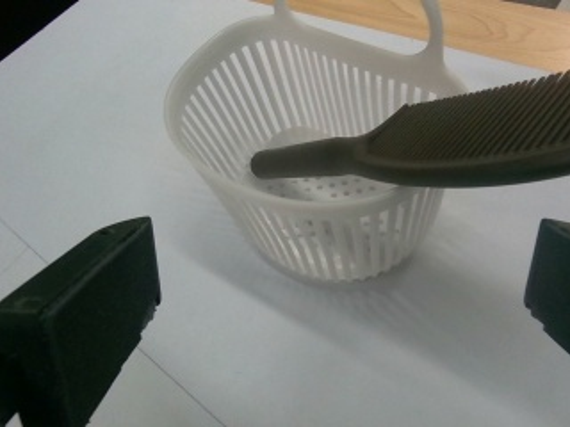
[request] Which is closer: the dark comb at pixel [499, 134], the white slotted basket at pixel [223, 114]?
[reply] dark comb
[request] Tell me the distance between the camera and the surface at [8, 130]. Give it in centimetres. Just the number.
[reply] 37.0
[request] Tell me the distance between the camera and the surface at [330, 262]. Give it in centimetres. Just the number.
[reply] 18.7
[request] Find the difference in distance from the camera, the surface at [417, 273] versus the surface at [70, 379]. Give it in centimetres. Just the number.
[reply] 14.6
[request] How far is it from the dark comb at pixel [499, 134] over to the white slotted basket at pixel [223, 114], in centimetres? Just the number.
[reply] 15.8
[request] Quick one: depth of the surface at [166, 157], in centimetres? Just the number.
[reply] 30.4
[request] The surface at [154, 128] closer than the surface at [317, 107]?
[reply] nope
[request] Quick check: how far is the surface at [330, 262] from the surface at [166, 157], in centimetres? Just the number.
[reply] 17.6
